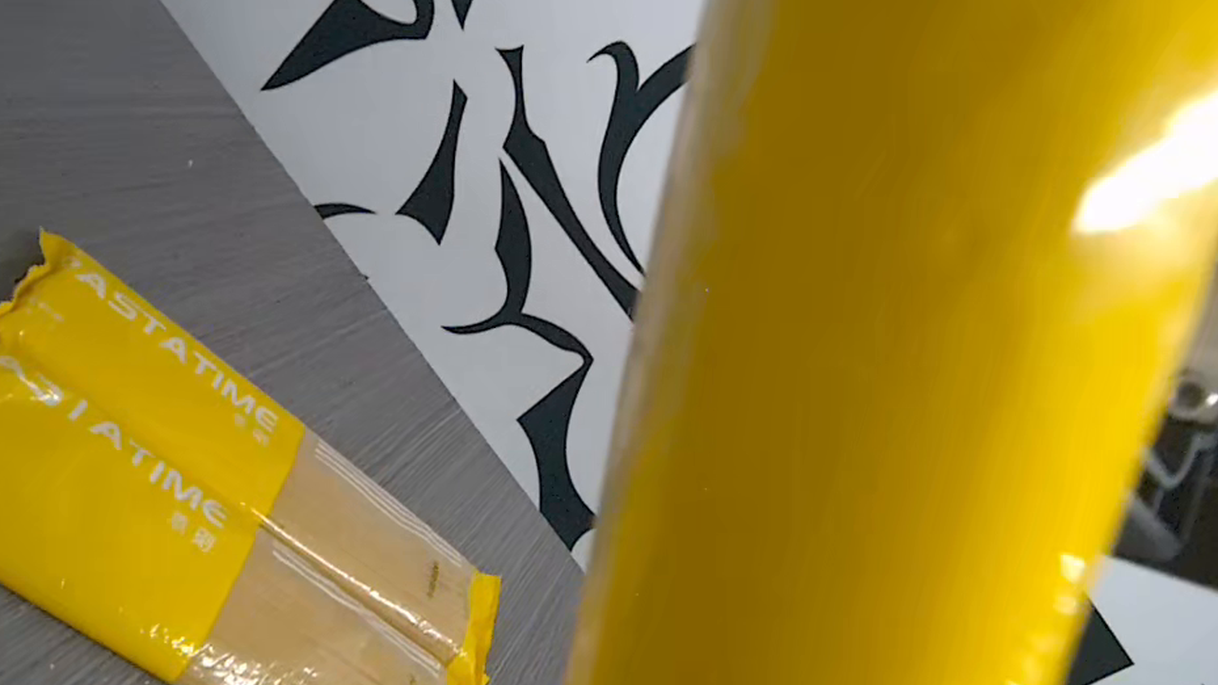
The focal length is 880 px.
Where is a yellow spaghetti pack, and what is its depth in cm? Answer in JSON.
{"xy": [3, 457], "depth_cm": 34.3}
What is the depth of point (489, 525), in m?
0.646
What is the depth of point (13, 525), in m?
0.341
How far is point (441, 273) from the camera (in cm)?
74.7
